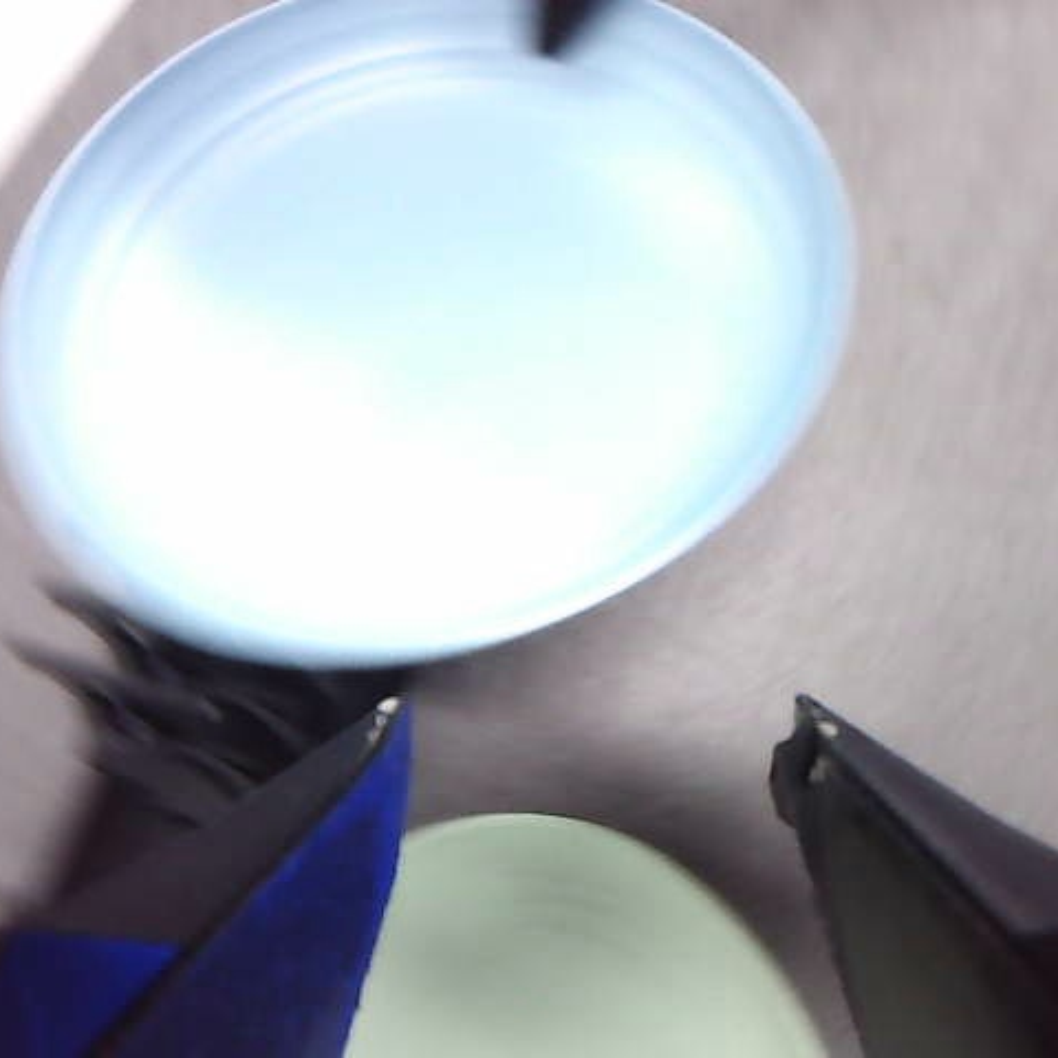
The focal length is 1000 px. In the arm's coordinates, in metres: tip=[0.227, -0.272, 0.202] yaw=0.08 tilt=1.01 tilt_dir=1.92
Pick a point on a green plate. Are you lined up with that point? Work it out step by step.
Green plate: pixel (543, 935)
Going straight down, the gripper lands at: (867, 982)
Error right in the picture ≈ -0.097 m
Error up in the picture ≈ 0.019 m
Picture right, in the arm's axes = (cos(yaw), sin(yaw)) = (cos(0.08), sin(0.08)) = (0.997, 0.080)
Picture up, in the arm's axes = (-sin(yaw), cos(yaw)) = (-0.080, 0.997)
Move = error right * picture right + error up * picture up = -0.097 * (0.997, 0.080) + 0.019 * (-0.080, 0.997) = (-0.098, 0.011) m
Target = tip + move = (0.227, -0.272) + (-0.098, 0.011) = (0.129, -0.261) m
Distance to move = sqrt((-0.098)^2 + 0.011^2) = 0.099 m
Lined up (within 0.02 m)? 0.099 >= 0.02, so no
